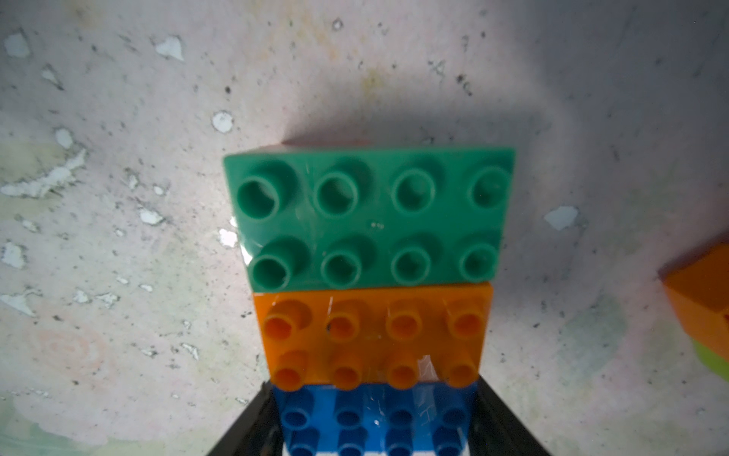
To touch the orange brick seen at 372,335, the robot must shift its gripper 1 mm right, 32 mm up and 10 mm back.
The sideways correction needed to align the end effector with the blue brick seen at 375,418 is 2 mm right.
